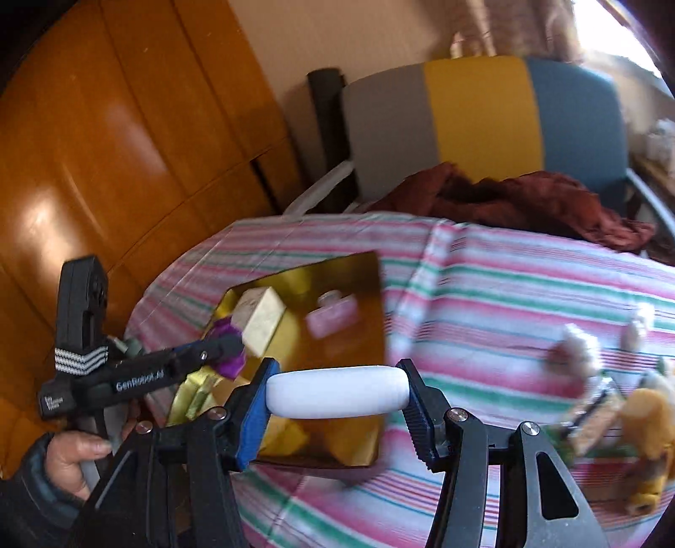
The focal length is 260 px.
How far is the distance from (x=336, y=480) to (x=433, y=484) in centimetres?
9.1

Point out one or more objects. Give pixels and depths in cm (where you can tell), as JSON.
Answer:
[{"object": "yellow toy", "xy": [650, 422]}, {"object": "dark red cloth", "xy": [527, 198], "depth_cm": 39.0}, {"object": "chair", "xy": [477, 110], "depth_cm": 59.8}]

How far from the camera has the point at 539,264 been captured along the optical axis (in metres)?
0.295

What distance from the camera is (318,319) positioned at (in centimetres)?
32.4

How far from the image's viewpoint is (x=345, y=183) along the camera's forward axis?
1.083 metres

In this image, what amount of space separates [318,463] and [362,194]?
3.427 feet

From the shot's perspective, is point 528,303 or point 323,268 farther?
point 323,268

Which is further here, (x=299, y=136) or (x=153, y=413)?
(x=299, y=136)

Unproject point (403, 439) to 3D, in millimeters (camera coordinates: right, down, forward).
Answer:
(64, 137, 214)

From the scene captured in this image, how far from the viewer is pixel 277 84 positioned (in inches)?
42.58

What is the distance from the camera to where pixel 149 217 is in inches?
30.61

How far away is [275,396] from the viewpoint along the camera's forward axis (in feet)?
0.308

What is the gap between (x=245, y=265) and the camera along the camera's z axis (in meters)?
0.592

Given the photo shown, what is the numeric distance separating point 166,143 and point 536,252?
4.012ft

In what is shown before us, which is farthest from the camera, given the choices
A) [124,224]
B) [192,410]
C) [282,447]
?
[124,224]

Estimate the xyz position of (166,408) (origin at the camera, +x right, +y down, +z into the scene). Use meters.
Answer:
(-0.292, 0.194, 0.346)

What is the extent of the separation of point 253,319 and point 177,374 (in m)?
0.219

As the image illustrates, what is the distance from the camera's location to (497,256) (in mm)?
336
